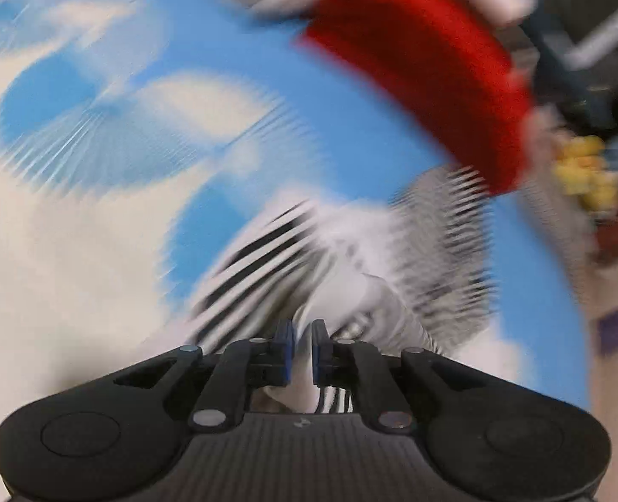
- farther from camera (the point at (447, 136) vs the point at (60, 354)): The point at (447, 136).
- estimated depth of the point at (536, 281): 65.0 cm.
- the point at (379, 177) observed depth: 45.3 cm.
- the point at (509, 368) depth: 45.7 cm.
